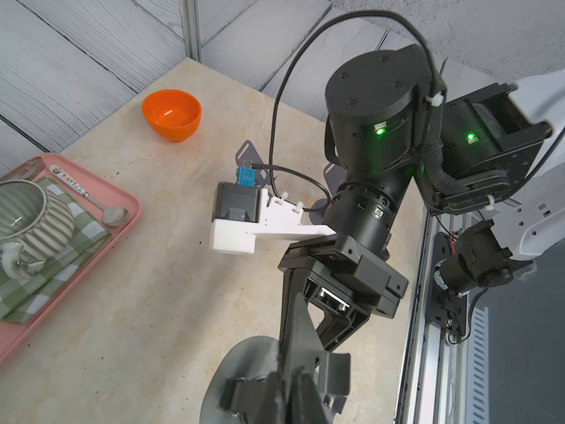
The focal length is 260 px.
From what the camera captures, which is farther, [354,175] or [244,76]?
[244,76]

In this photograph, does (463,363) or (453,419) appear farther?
(463,363)

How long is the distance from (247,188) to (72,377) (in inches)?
13.75

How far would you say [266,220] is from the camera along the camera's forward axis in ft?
0.611

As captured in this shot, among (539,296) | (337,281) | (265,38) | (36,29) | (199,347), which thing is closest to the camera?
(337,281)

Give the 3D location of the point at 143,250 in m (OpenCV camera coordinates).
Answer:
(-0.227, 0.060, 0.427)

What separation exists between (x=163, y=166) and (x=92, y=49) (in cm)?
23.2

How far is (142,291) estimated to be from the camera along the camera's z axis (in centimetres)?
39.2

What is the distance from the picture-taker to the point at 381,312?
7.13 inches

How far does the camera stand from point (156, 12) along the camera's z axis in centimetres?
59.8

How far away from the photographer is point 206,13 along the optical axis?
0.680m

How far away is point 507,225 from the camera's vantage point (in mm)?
379

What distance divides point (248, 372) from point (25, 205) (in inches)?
15.19

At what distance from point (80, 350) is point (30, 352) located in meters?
0.057

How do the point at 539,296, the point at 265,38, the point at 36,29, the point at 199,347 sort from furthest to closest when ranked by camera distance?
the point at 265,38 → the point at 539,296 → the point at 36,29 → the point at 199,347

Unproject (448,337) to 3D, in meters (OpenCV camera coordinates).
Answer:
(0.287, 0.205, 0.449)

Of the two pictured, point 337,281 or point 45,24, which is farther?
point 45,24

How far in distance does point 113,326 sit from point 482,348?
0.597 m

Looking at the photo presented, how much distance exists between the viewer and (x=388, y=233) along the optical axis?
8.55 inches

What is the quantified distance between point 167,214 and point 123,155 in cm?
15.7

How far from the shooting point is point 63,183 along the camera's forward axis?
1.481 ft

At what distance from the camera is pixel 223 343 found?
1.234 ft

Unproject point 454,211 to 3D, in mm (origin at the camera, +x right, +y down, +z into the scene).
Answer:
(137, 1, 213)
